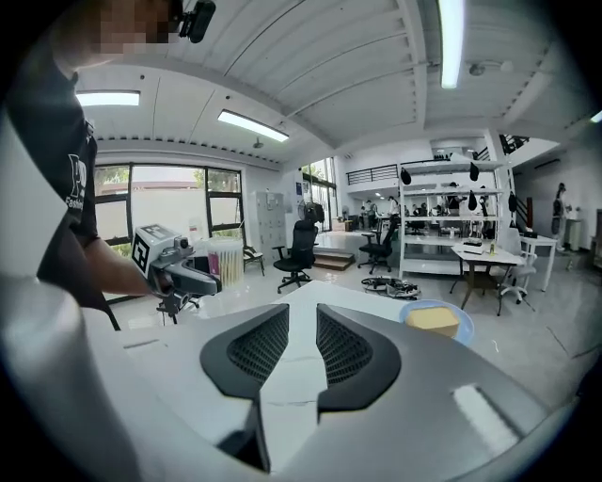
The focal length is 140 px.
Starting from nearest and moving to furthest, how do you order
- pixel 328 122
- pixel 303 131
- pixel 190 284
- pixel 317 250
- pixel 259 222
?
pixel 190 284 < pixel 328 122 < pixel 303 131 < pixel 259 222 < pixel 317 250

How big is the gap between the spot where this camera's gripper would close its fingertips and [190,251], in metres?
0.254

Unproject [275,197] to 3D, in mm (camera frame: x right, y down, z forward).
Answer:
(-719, -1051, 3682)

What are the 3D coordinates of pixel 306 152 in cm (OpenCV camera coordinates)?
(11.2, -229.0, 356.4)

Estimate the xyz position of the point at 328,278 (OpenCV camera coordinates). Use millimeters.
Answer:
(484, 756, 2497)

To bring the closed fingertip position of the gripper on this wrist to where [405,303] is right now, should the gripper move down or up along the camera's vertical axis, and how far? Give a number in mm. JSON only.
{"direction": "down", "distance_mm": 215}

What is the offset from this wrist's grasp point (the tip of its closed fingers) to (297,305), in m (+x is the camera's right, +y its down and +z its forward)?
(-0.011, 0.237, 0.457)

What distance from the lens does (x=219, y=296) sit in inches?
79.73

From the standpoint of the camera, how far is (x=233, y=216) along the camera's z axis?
3.578 meters

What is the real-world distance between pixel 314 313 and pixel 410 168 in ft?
8.624

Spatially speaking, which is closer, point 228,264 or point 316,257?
point 228,264

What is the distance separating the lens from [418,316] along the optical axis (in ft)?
1.056

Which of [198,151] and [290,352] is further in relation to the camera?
[198,151]

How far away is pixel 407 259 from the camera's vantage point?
246.2 cm

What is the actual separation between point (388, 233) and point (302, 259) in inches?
64.14

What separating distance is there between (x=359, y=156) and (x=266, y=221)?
5.258 meters

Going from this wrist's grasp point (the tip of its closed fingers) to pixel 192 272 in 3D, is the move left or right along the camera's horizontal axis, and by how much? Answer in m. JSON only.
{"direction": "left", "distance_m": 0.160}

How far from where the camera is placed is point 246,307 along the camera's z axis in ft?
5.755

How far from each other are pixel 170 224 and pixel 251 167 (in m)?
2.463

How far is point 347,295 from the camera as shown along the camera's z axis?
0.611 metres

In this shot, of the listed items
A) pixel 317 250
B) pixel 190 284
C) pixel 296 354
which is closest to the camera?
pixel 190 284

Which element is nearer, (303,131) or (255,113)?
(255,113)

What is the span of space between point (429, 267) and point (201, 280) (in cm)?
296.7

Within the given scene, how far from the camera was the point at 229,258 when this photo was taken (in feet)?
0.624

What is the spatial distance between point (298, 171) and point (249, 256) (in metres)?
3.763

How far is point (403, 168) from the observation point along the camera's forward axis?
187.3 centimetres

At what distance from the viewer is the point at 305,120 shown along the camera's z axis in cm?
218.0
